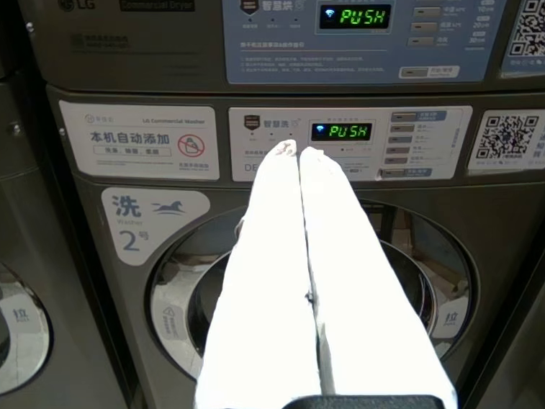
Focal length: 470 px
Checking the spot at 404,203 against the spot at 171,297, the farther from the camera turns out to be the spot at 171,297.
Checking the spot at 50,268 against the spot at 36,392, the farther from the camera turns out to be the spot at 36,392.
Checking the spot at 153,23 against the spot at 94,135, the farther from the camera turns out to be the spot at 94,135.
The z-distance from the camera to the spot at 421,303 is 31.8 in.
